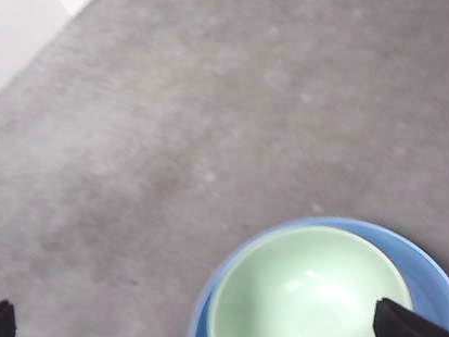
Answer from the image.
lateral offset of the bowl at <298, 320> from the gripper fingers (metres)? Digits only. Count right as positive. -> 0.08
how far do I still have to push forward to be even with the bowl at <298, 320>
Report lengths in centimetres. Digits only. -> 22
